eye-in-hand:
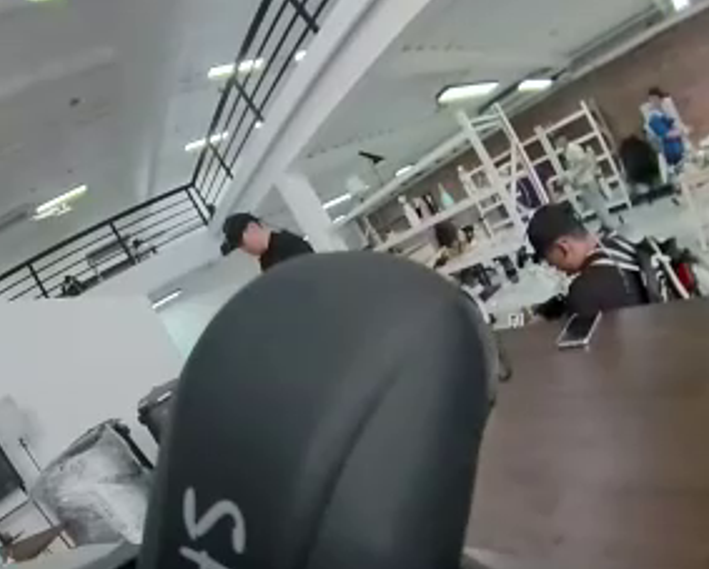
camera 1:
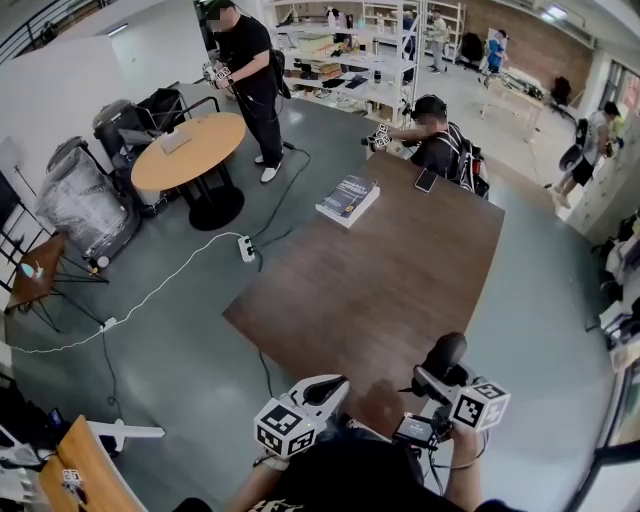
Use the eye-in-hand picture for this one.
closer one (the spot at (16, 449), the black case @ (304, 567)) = the black case @ (304, 567)
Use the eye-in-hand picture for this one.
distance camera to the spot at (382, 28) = 2.47m
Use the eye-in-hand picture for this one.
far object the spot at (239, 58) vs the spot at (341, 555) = the spot at (239, 58)
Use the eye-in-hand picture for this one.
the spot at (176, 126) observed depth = 5.94m
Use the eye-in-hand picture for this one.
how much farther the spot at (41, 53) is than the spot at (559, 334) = 2.67m
